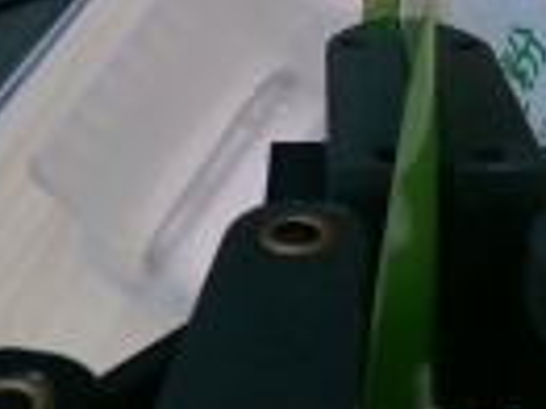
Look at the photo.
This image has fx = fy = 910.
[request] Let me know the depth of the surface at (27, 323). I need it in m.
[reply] 0.475 metres
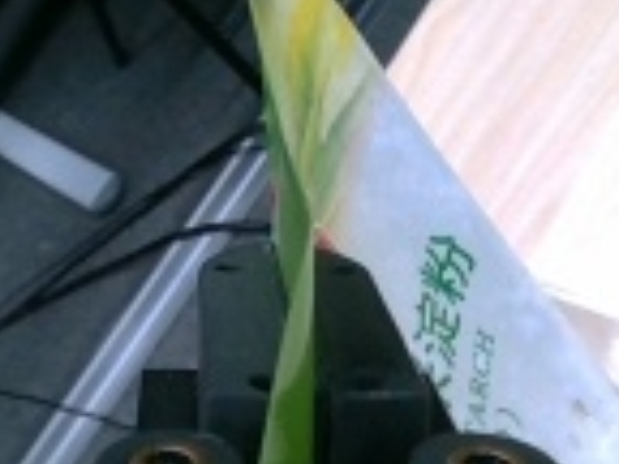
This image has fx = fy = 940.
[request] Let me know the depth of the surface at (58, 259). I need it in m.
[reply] 1.403 metres
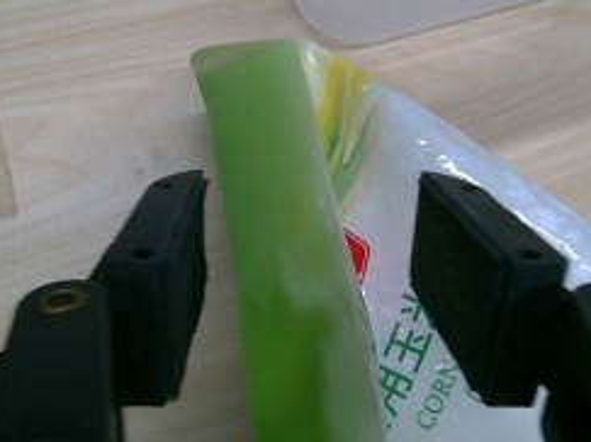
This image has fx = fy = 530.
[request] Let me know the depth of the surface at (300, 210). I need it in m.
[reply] 0.123 metres
